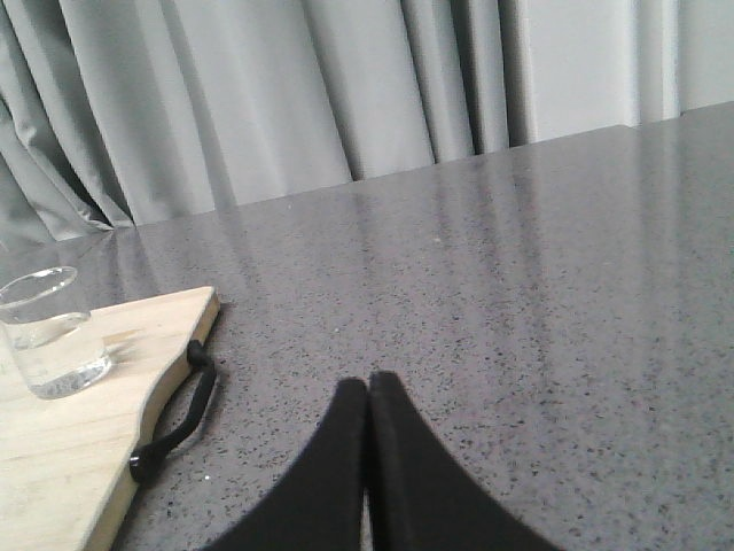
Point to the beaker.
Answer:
[47, 334]

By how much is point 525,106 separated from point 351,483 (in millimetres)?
710

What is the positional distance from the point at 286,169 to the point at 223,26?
0.584 feet

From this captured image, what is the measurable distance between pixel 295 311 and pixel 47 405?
15.8cm

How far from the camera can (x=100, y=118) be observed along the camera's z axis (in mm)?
683

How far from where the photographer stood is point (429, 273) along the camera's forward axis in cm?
41.4

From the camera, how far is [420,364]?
0.30 m

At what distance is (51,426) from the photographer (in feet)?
0.95

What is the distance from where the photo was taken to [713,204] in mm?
426

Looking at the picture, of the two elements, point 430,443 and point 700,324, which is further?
point 700,324

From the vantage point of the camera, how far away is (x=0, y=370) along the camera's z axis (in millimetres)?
367

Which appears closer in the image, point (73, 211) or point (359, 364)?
point (359, 364)

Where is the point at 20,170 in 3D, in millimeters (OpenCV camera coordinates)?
(-437, -116, 704)

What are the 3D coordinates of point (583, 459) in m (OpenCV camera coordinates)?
(0.082, 0.076, 0.220)

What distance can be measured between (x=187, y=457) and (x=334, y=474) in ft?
0.71

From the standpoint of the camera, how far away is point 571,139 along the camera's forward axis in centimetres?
70.6

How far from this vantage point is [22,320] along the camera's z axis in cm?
30.2

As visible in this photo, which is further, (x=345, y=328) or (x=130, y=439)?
(x=345, y=328)
